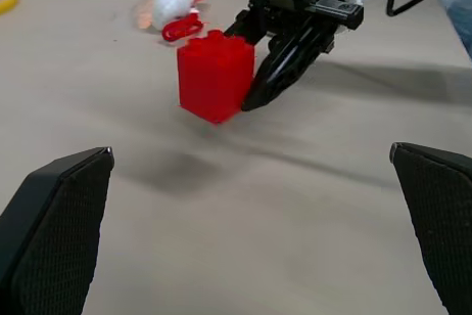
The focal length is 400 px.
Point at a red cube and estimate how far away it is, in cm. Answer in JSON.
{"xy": [214, 63], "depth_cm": 21.2}
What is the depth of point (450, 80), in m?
0.354
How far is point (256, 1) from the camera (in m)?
0.271
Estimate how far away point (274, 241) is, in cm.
21.4
